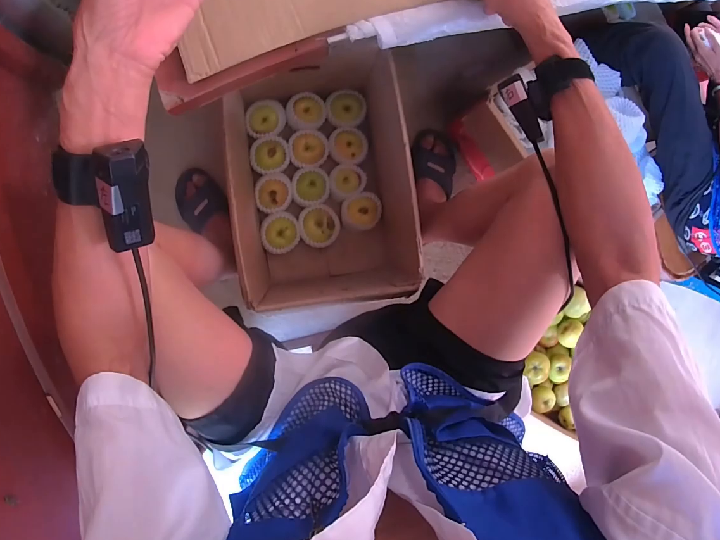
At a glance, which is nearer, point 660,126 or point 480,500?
point 480,500

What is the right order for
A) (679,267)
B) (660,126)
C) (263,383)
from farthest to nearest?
(679,267) → (660,126) → (263,383)

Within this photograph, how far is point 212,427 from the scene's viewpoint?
395 mm

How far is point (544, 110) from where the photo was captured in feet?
1.054

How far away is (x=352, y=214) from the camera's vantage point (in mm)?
759

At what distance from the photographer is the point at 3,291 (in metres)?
0.354

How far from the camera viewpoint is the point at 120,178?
0.183 meters

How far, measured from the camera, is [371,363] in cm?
49.0

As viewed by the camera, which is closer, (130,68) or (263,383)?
(130,68)

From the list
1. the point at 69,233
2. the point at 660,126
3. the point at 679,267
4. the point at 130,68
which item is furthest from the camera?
the point at 679,267

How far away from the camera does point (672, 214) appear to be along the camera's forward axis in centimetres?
57.7

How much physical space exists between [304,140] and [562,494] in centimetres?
69.4

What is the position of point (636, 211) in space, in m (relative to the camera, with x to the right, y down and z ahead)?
(0.234, -0.045, 0.265)

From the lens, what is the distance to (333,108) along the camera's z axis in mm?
725

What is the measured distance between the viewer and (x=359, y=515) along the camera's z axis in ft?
0.549

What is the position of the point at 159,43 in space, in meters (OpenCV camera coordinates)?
(-0.129, -0.142, 0.193)

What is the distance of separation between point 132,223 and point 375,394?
0.327 m

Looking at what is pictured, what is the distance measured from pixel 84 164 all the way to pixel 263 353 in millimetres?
317

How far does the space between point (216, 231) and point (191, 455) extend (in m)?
0.523

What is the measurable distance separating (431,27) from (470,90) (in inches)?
16.53

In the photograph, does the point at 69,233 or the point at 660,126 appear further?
the point at 660,126

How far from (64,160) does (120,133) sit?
45 mm

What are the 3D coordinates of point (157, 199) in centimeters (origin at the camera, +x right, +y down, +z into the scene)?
(-46.3, -15.4, 79.5)
